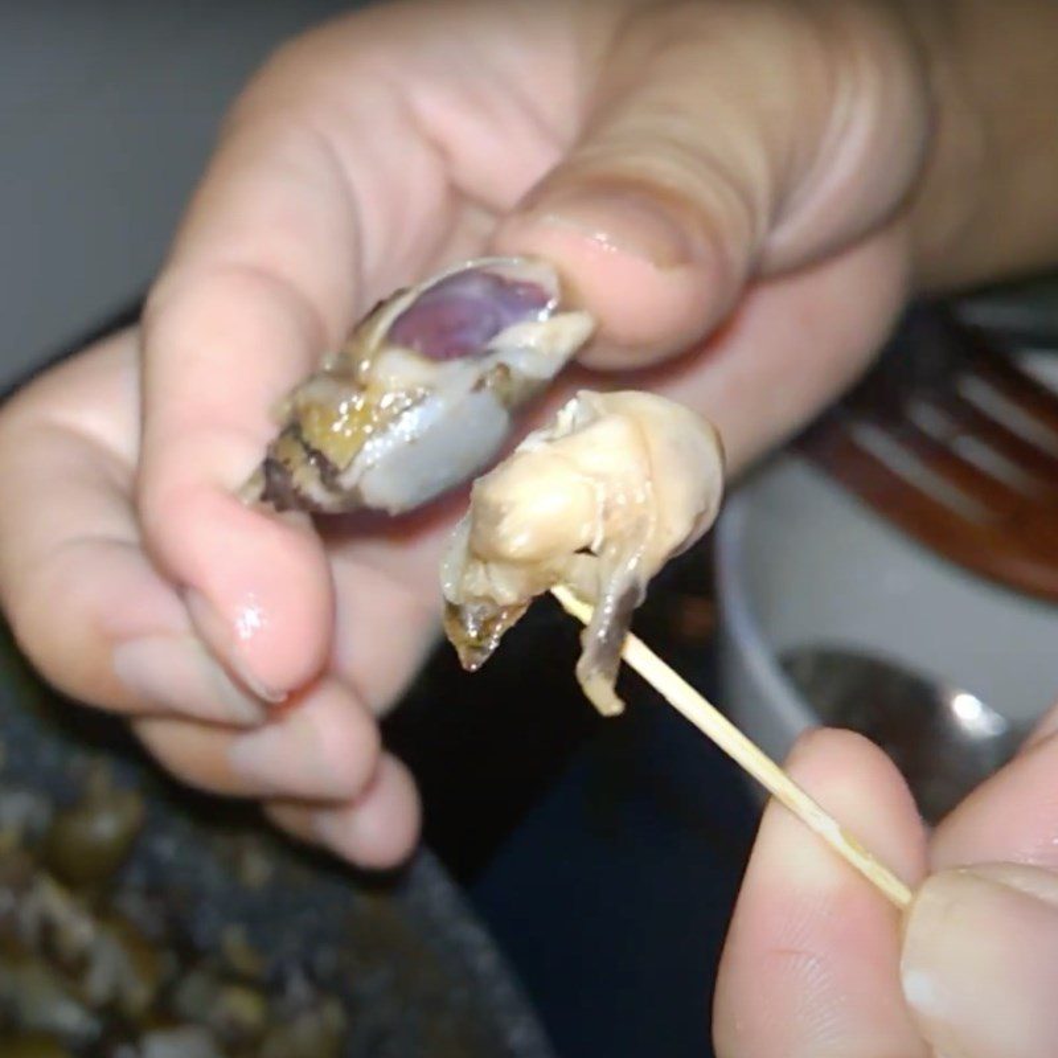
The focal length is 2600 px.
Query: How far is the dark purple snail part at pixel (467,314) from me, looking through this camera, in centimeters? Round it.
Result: about 26 cm
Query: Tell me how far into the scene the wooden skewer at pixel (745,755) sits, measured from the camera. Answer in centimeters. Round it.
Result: about 22 cm
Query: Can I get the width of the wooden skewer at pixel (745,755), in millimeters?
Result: about 2 mm
